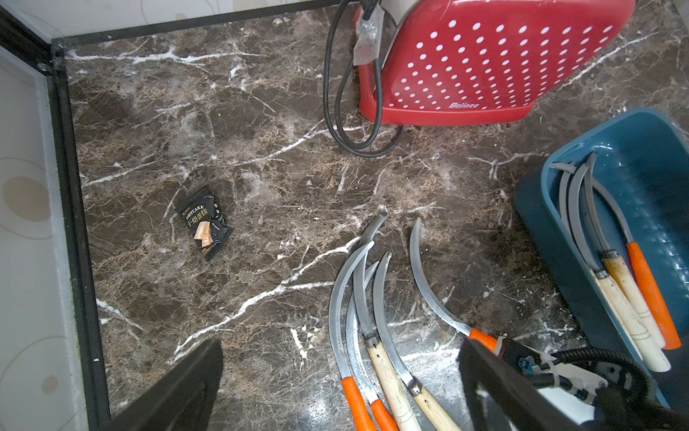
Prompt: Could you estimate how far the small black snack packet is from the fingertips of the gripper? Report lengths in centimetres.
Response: 28.0 cm

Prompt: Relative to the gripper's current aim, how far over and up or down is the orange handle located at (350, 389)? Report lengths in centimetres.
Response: 1.1 cm to the right / 23.6 cm down

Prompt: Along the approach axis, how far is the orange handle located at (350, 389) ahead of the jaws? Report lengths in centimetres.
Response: 11.7 cm

